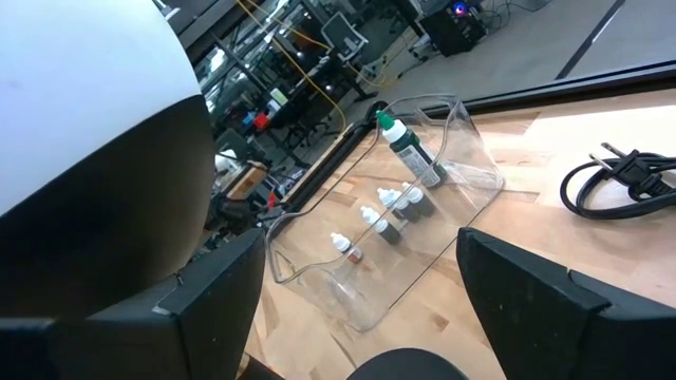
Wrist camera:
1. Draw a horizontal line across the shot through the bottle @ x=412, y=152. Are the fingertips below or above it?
below
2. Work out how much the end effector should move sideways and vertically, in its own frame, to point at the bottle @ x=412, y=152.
right: 0.073 m, then down: 0.043 m
